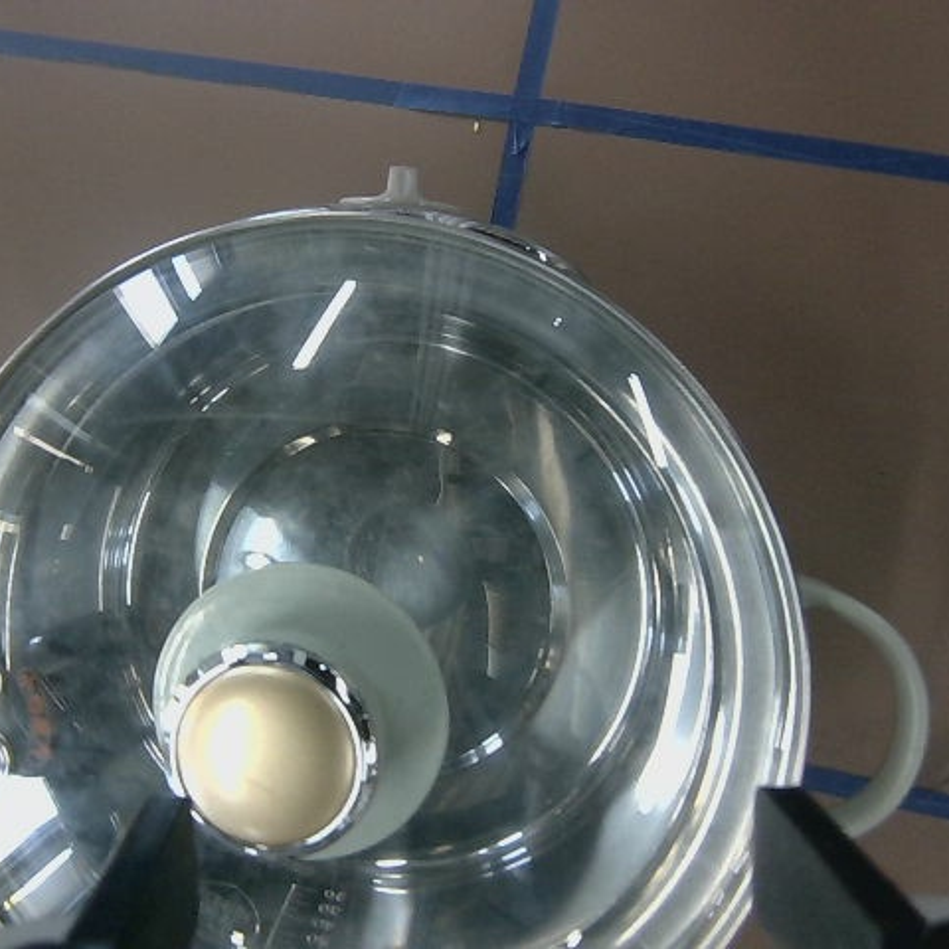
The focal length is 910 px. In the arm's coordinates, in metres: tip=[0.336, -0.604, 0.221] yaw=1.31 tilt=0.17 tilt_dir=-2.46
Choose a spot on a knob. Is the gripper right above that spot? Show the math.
Knob: at (265, 742)
Where the gripper would land: (497, 640)
Error right in the image ≈ -0.041 m
Error up in the image ≈ 0.007 m, after correcting for the viewing angle (in raw pixels, the point is below the landing spot)
Image right, in the arm's axes = (cos(yaw), sin(yaw)) = (cos(1.31), sin(1.31)) = (0.258, 0.966)
Image up, in the arm's axes = (-sin(yaw), cos(yaw)) = (-0.966, 0.258)
Move = error right × image right + error up × image up = -0.041 × (0.258, 0.966) + 0.007 × (-0.966, 0.258) = (-0.017, -0.038) m
Target = tip + move = (0.336, -0.604) + (-0.017, -0.038) = (0.319, -0.642) m
Distance to move = √((-0.017)² + (-0.038)²) = 0.042 m
Lined up (within 0.02 m)? 0.042 ≥ 0.02, so no
